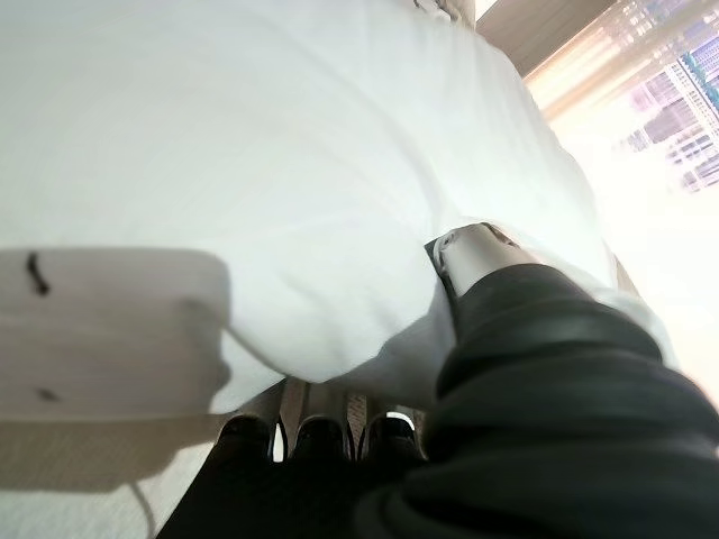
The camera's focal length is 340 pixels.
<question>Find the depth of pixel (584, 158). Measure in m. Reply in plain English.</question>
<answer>In this image, the depth of pixel (584, 158) is roughly 2.72 metres.</answer>
